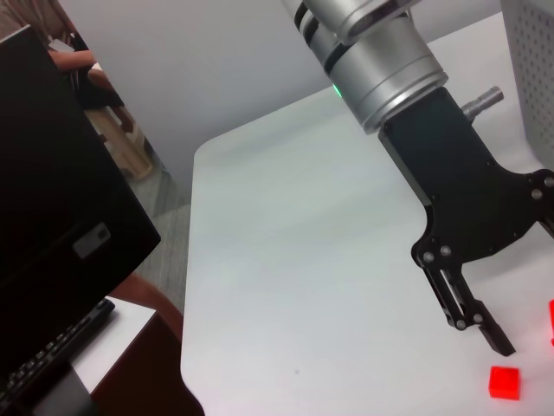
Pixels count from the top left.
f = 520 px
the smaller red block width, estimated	1.7cm.
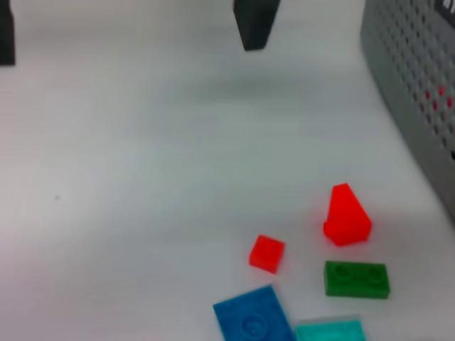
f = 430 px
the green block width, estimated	1.8cm.
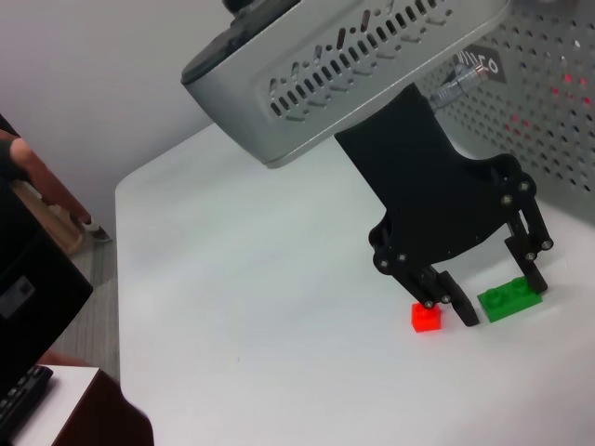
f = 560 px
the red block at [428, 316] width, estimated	1.7cm.
